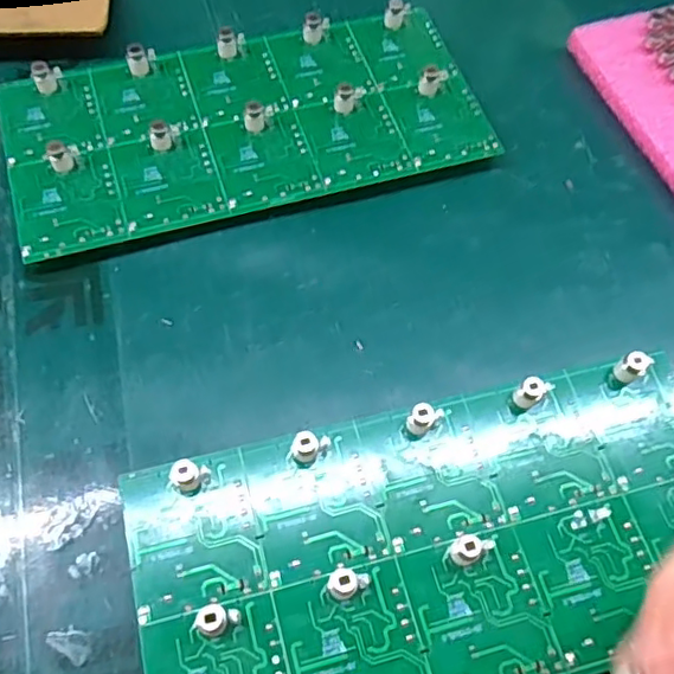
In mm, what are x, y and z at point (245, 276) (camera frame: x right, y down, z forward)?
(-41, -27, 300)

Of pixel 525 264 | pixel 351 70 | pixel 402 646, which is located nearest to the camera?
pixel 402 646

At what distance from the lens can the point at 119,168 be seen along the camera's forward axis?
0.31 metres

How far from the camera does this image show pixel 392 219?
320 millimetres

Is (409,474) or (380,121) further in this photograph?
(380,121)

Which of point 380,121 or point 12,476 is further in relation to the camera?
point 380,121

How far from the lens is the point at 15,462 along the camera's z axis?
25.6cm

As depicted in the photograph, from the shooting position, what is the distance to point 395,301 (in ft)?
0.99

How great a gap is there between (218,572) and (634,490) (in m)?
0.16

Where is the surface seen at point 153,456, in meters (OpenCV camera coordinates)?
(-0.072, 0.047, 0.260)

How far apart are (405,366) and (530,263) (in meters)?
0.08

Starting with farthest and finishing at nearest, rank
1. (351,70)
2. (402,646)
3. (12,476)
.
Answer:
(351,70) > (12,476) > (402,646)

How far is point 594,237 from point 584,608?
0.17 meters

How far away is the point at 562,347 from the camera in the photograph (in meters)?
0.29

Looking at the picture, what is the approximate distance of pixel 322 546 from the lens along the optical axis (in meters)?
0.24

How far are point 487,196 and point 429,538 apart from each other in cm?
17.0

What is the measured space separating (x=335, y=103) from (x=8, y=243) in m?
0.17

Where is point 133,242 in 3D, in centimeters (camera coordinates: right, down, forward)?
(-9.2, -4.3, 30.2)

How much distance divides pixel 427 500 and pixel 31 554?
0.15m

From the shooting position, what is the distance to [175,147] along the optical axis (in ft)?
1.05

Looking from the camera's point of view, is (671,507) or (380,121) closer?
(671,507)

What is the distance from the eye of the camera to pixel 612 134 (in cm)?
35.6

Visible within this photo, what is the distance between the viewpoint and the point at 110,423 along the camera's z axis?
0.870 ft
